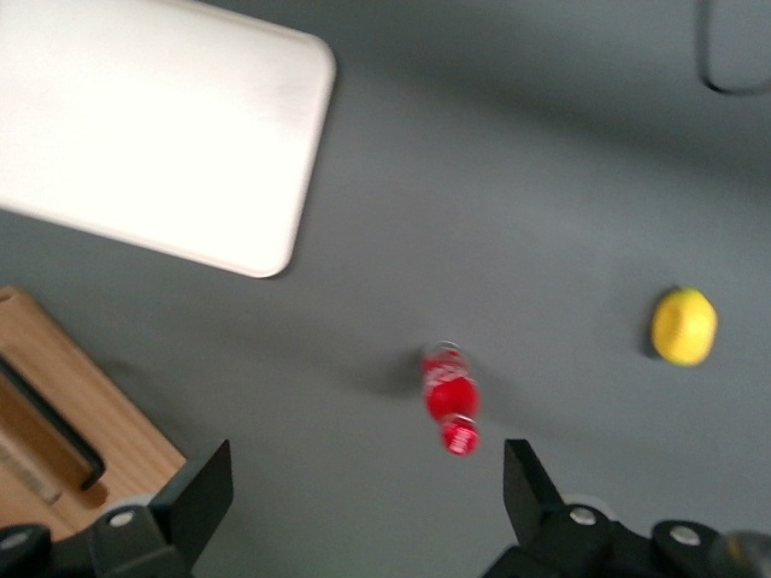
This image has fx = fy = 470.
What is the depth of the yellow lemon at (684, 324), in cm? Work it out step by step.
Actual size ≈ 8.4 cm
Endpoints: (672, 362), (696, 290)
Apparent size = √((696 - 672)² + (362 - 290)²) = 76 px
Distance = focal length × actual size / apparent size = 470 × 8.4 / 76 = 51.9 cm
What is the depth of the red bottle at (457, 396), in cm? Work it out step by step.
Actual size ≈ 5.1 cm
Endpoints: (428, 410), (476, 388)
Apparent size = √((476 - 428)² + (410 - 388)²) = 53 px
Distance = focal length × actual size / apparent size = 470 × 5.1 / 53 = 45.2 cm
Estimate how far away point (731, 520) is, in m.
0.597
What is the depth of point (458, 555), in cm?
61.8
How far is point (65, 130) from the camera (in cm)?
52.2
